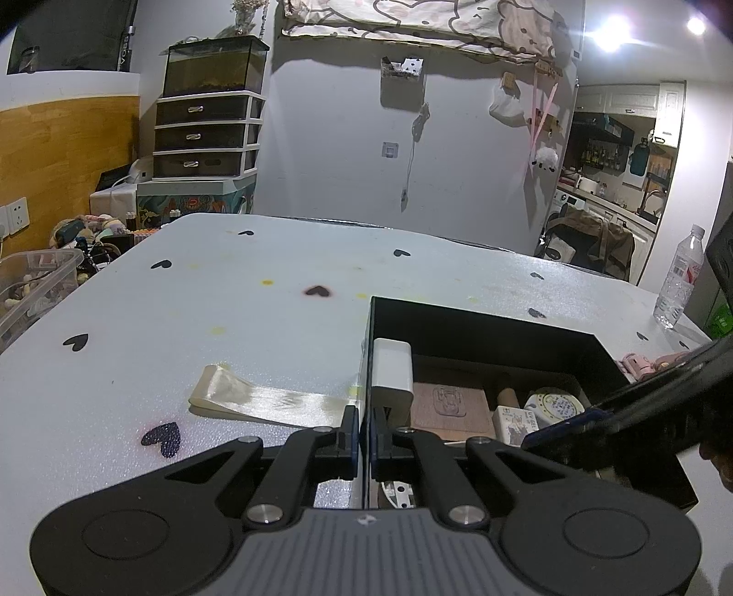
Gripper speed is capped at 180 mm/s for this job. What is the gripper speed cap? 180 mm/s
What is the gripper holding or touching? The gripper's jaws are at the near wall of the black box, which appears to be between them.
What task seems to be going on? Gripping or moving a box
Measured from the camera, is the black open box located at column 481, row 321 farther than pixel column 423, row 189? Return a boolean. false
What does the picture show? A black gripper is at an open black box of small items on a white table with heart shapes, with drawers and a kitchen in the background.
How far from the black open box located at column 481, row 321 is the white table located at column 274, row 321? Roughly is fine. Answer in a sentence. The straight-line distance between the white table located at column 274, row 321 and the black open box located at column 481, row 321 is 7 inches.
